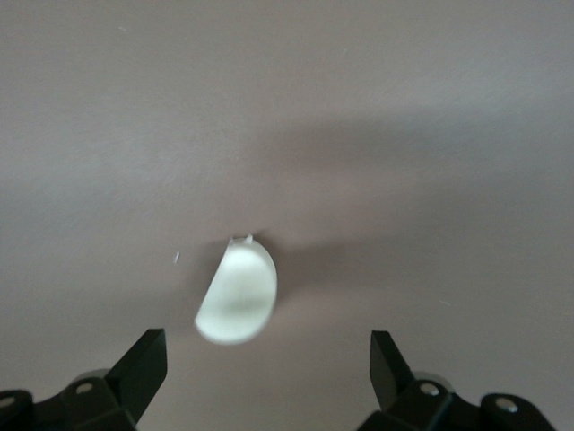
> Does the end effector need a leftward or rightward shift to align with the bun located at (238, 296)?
Left.
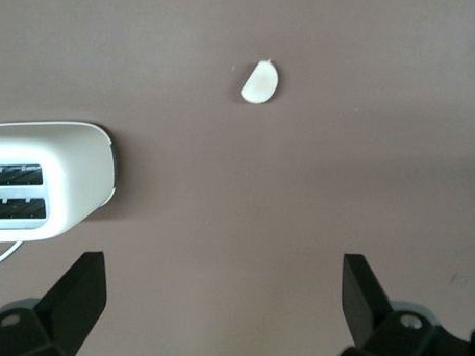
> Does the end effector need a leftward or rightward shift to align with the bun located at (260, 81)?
Right.
